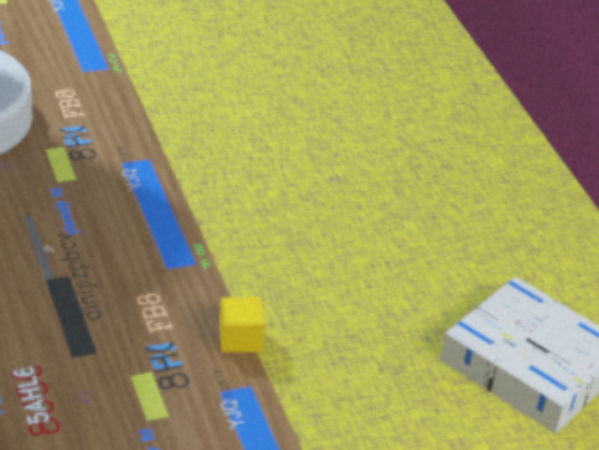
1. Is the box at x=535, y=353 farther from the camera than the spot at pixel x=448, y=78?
No.
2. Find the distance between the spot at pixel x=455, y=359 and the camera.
966 mm.
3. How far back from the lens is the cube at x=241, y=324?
949 mm.
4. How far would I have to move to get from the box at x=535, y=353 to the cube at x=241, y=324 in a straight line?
185 mm.
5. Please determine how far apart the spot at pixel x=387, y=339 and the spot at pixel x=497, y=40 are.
1778 mm.
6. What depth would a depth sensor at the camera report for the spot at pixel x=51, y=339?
961 mm.
